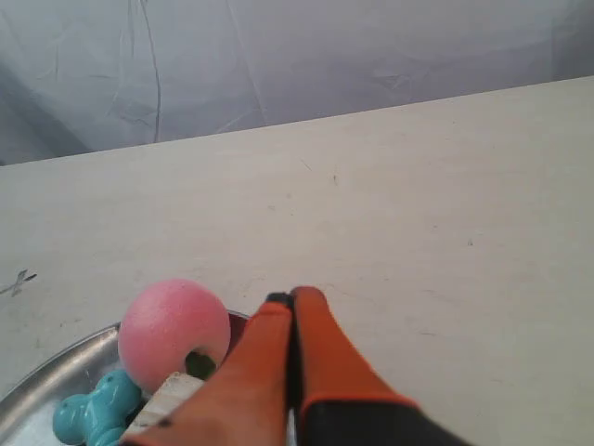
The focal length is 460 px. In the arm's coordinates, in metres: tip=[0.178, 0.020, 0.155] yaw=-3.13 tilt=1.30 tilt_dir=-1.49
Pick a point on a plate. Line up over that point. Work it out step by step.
Plate: pixel (46, 382)
Where the gripper would land: below the picture
Error right in the picture ≈ -0.242 m
Error up in the picture ≈ 0.133 m
Picture right, in the arm's axes = (cos(yaw), sin(yaw)) = (cos(-3.13), sin(-3.13)) = (-1.000, -0.012)
Picture up, in the arm's axes = (-sin(yaw), cos(yaw)) = (0.012, -1.000)
Move = error right * picture right + error up * picture up = -0.242 * (-1.000, -0.012) + 0.133 * (0.012, -1.000) = (0.244, -0.130) m
Target = tip + move = (0.178, 0.020) + (0.244, -0.130) = (0.422, -0.110) m
Length of the move = sqrt(0.244^2 + (-0.130)^2) = 0.276 m
Lined up before moving (within 0.02 m)? 0.276 >= 0.02, so no
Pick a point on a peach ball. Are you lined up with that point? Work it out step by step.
Peach ball: pixel (173, 331)
Where the gripper would land: below the picture
Error right in the picture ≈ -0.108 m
Error up in the picture ≈ 0.111 m
Picture right, in the arm's axes = (cos(yaw), sin(yaw)) = (cos(-3.13), sin(-3.13)) = (-1.000, -0.012)
Picture up, in the arm's axes = (-sin(yaw), cos(yaw)) = (0.012, -1.000)
Move = error right * picture right + error up * picture up = -0.108 * (-1.000, -0.012) + 0.111 * (0.012, -1.000) = (0.109, -0.110) m
Target = tip + move = (0.178, 0.020) + (0.109, -0.110) = (0.287, -0.090) m
Length of the move = sqrt(0.109^2 + (-0.110)^2) = 0.155 m
Lined up (within 0.02 m)? 0.155 >= 0.02, so no
